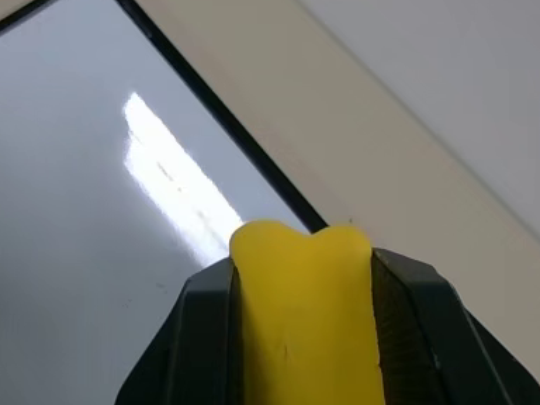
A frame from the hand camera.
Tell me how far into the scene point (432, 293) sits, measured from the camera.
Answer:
Roughly 3.1 inches from the viewpoint.
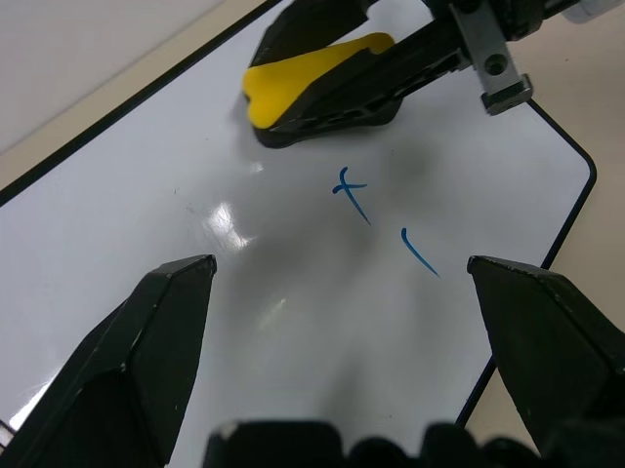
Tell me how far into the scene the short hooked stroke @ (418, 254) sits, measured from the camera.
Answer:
Roughly 7.6 inches from the viewpoint.
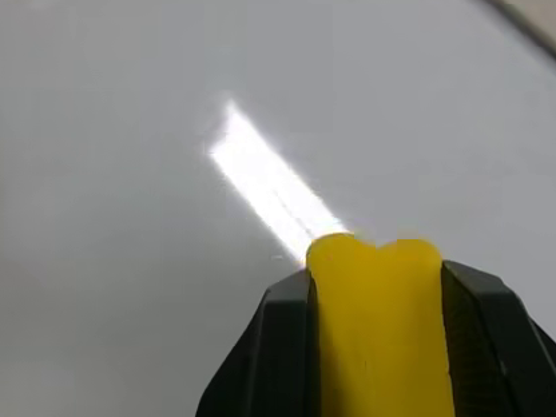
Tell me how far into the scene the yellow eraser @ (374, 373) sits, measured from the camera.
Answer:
Roughly 3.4 inches from the viewpoint.
